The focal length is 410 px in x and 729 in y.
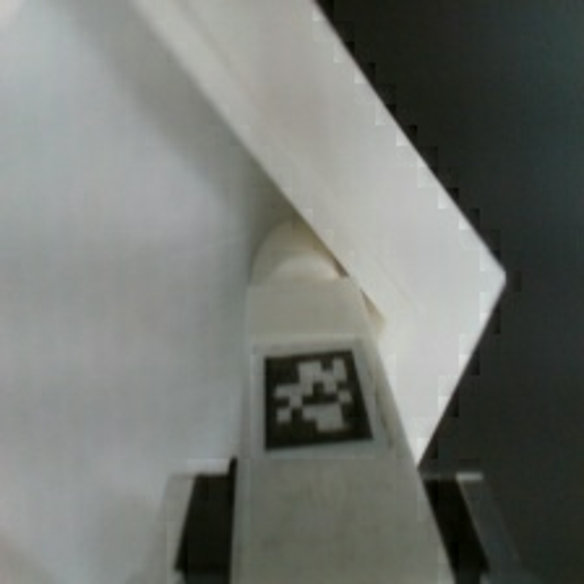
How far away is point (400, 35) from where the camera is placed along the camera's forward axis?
137 millimetres

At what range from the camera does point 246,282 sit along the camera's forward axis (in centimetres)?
14.8

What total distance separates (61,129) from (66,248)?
23 mm

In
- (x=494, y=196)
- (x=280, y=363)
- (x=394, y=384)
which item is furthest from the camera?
(x=494, y=196)

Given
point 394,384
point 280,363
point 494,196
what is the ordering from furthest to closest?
point 494,196 > point 394,384 > point 280,363

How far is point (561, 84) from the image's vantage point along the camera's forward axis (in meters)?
0.145

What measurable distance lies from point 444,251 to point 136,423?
115 mm

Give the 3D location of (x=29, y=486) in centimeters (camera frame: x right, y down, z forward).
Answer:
(-10.1, 4.3, 15.7)

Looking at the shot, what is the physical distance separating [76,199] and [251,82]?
70 mm

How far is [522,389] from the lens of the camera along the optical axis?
16.7 centimetres

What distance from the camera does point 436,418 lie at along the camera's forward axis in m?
0.133

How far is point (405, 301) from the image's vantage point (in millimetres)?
125

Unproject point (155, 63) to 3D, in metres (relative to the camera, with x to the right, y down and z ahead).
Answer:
(-0.045, -0.040, 0.132)

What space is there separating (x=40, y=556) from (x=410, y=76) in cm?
17.4

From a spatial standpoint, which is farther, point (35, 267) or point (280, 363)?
point (35, 267)

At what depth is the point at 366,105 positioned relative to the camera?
0.112 m

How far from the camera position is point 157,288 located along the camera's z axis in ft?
0.480

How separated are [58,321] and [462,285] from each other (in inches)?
5.36

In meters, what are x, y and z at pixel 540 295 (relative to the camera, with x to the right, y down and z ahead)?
(0.095, 0.002, 0.160)

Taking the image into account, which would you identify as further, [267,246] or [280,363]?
[267,246]

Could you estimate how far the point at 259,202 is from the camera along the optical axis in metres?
0.143

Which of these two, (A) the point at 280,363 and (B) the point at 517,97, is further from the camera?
(B) the point at 517,97

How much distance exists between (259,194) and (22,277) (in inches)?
3.27
